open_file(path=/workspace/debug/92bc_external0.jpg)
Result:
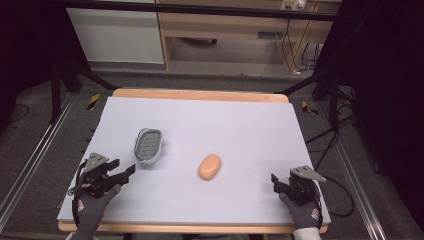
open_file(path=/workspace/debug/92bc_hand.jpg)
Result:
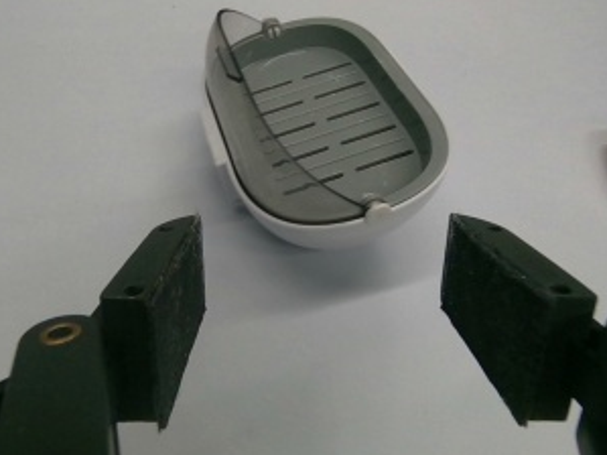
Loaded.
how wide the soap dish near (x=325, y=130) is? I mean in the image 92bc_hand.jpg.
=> 0.101 meters
